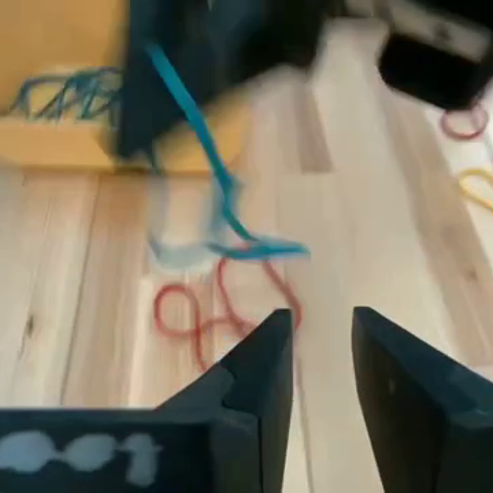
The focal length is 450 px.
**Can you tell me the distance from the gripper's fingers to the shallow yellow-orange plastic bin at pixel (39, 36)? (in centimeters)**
37.2 cm

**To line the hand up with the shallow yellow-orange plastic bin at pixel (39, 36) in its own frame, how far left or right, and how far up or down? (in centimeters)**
21.0 cm left, 9.7 cm up

